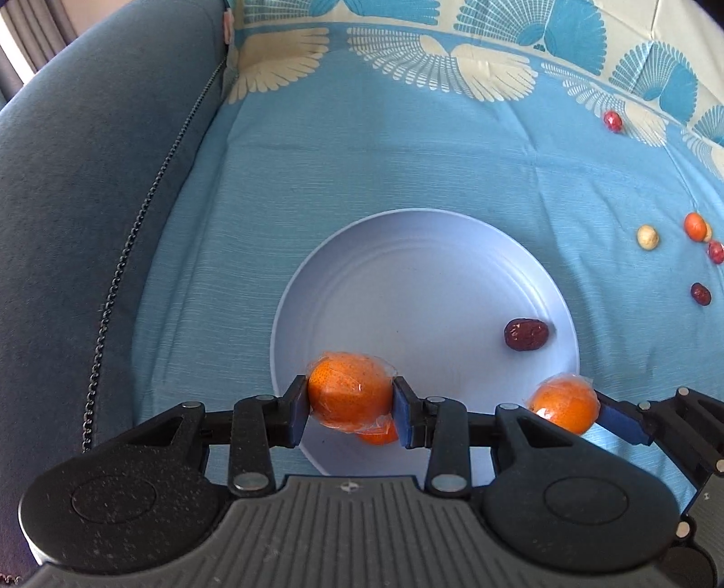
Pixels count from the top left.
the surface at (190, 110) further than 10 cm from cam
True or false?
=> true
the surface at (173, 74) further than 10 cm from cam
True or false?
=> true
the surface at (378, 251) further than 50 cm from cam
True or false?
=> false
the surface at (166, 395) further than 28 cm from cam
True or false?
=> false
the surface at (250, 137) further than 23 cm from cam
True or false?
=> true
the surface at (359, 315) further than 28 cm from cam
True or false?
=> false
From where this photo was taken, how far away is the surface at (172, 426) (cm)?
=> 8.1 cm
